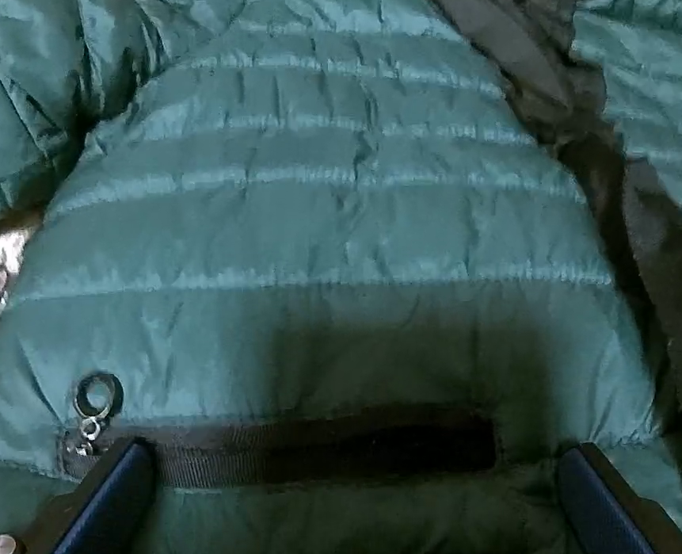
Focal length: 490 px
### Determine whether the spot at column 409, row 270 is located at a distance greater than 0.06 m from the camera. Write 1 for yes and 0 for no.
1

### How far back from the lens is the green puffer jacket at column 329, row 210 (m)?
0.154 m

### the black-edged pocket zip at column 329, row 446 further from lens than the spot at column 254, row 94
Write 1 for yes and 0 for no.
0

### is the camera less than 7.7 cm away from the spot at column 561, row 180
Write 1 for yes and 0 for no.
0

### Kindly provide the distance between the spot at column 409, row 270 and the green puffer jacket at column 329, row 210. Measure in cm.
3.4 cm

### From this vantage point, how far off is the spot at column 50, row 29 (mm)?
172 mm

